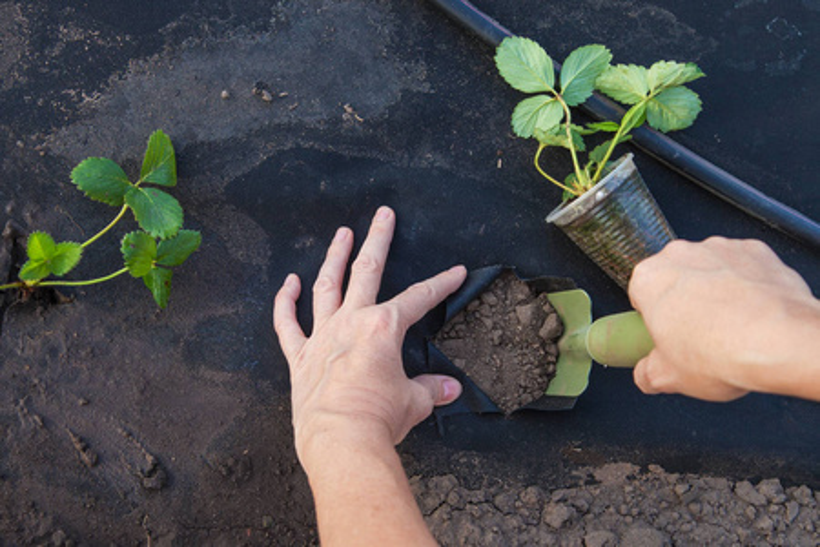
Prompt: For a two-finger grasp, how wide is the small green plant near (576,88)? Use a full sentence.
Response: The small green plant near (576,88) measures 13.5 centimetres across.

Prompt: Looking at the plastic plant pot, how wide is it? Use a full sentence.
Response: The plastic plant pot is approximately 6.9 centimetres in width.

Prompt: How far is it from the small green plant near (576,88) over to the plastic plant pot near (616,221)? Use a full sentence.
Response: A string stretched from the small green plant near (576,88) to the plastic plant pot near (616,221) would measure 10.5 centimetres.

